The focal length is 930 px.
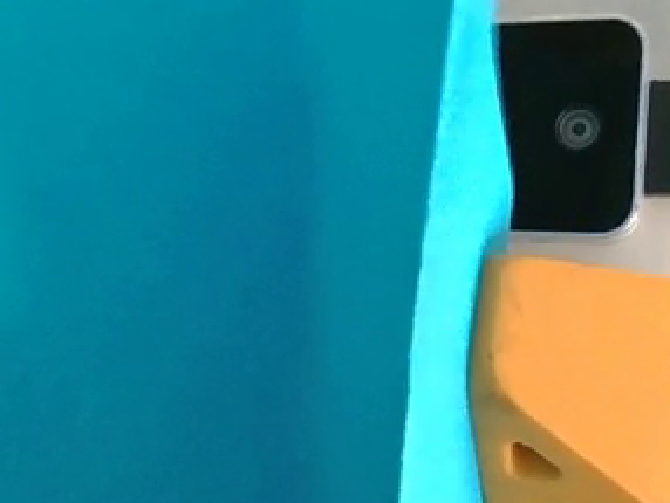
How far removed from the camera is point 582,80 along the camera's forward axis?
179 mm

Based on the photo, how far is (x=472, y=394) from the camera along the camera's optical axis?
8.9cm

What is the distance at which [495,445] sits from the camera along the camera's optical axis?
3.66 inches

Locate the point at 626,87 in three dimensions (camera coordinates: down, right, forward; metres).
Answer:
(-0.031, 0.055, 0.176)

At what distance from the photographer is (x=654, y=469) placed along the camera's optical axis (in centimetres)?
9.4

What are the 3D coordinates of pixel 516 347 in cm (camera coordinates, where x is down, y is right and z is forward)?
(0.9, 1.8, 8.9)

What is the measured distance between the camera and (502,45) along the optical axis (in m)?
0.183

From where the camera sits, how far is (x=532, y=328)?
91mm

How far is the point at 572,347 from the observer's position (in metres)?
0.092

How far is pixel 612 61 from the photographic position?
0.177 m

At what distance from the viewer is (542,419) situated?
8.9 cm

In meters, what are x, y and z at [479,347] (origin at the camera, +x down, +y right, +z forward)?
(0.009, 0.014, 0.089)
